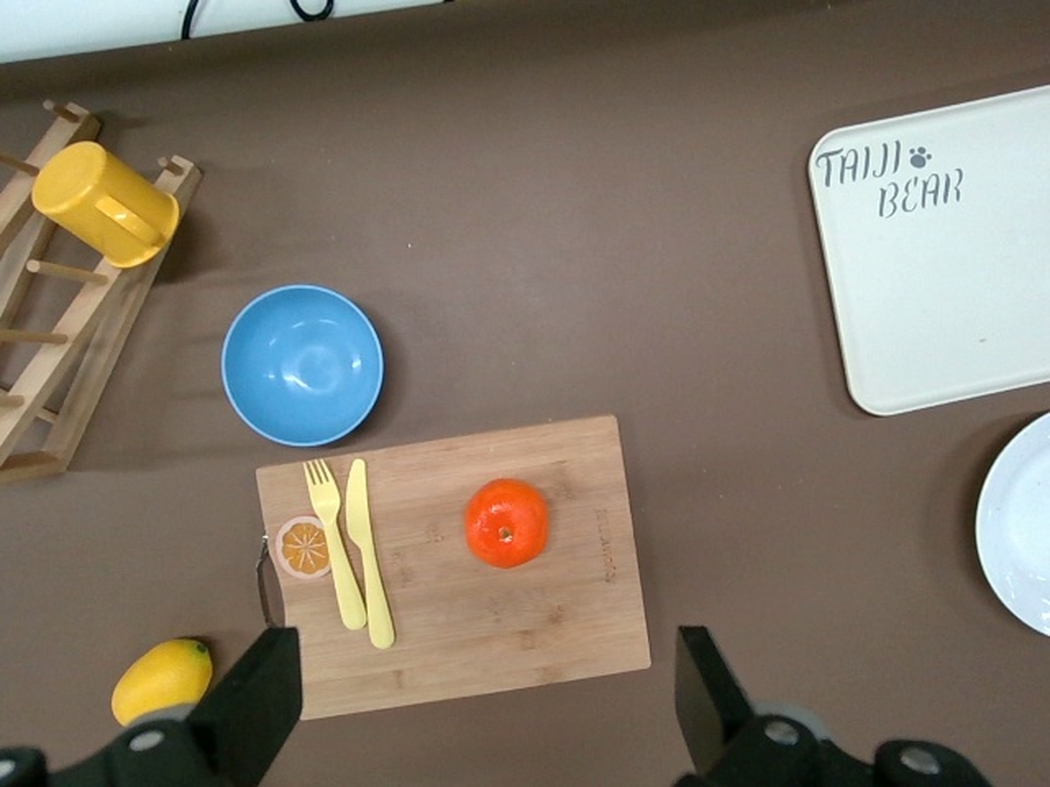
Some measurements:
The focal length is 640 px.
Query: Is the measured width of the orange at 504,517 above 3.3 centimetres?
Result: yep
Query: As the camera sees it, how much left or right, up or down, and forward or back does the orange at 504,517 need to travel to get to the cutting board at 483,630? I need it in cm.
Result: left: 2 centimetres; down: 12 centimetres; forward: 6 centimetres
